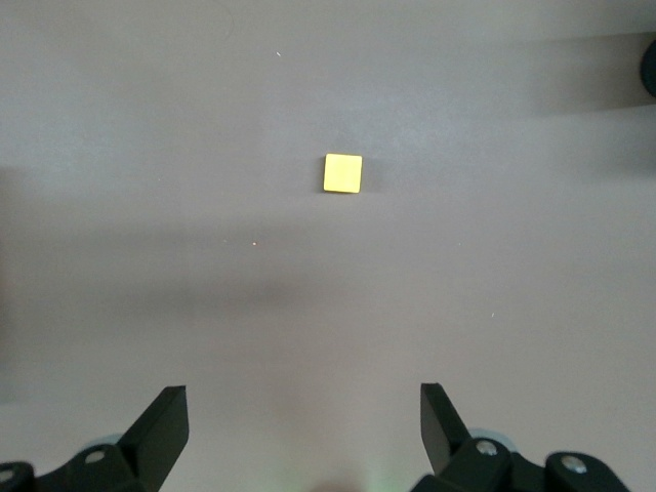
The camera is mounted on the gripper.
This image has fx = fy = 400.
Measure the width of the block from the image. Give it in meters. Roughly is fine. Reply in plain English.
About 0.05 m across.
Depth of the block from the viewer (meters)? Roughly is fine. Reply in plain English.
The depth is 0.55 m.
